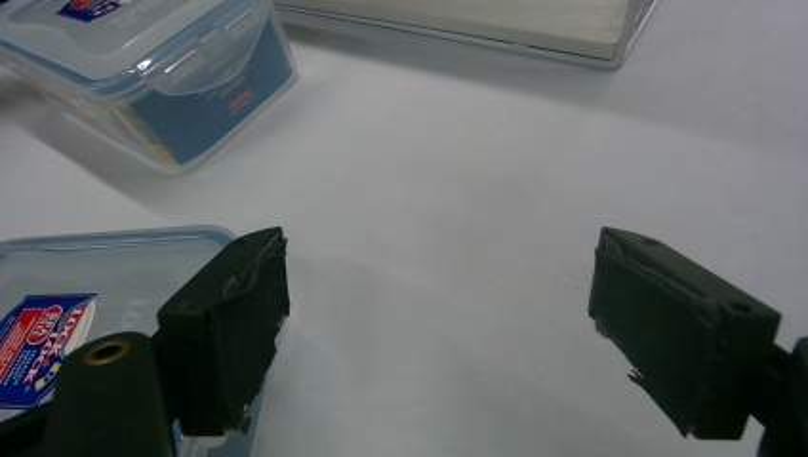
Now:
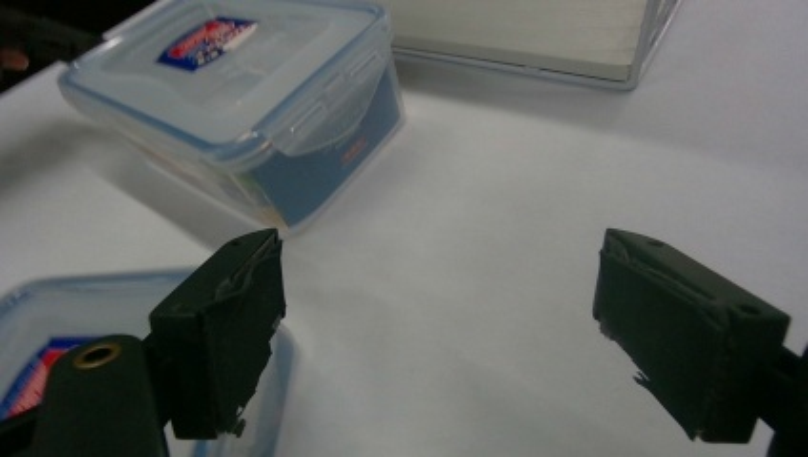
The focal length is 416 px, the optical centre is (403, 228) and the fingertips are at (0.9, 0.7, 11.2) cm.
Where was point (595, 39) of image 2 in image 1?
[582, 17]
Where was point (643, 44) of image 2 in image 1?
[629, 24]
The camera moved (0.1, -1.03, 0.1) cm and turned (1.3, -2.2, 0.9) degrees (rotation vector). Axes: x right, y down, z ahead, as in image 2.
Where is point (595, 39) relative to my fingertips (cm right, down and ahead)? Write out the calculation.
Match in image 1: (582, 17)
Lens distortion: small
With the camera's turn undone = (582, 17) rotated by (-1.3, 2.2, -0.9) degrees = (596, 22)
Parallax in y = 22 − 39 = -17 px
Pixels from centre = 22 − 228 = -206 px
Depth = (focal length × move down − pixels from centre × move ahead) / parallax = (416 × (-1.03) − (-206) × 0.1) / (-17) = (-428.48 − (-20.6)) / (-17) = -407.88 / (-17) = 24.0 cm
Right of the camera ≈ 11.2 cm
Down from the camera ≈ -11.0 cm
Offset = (right, down, depth) − fingertips = (11.2, -11.0, 24.0) − (0.9, 0.7, 11.2) = (10.3, -11.7, 12.8) cm
Between the fingers? no
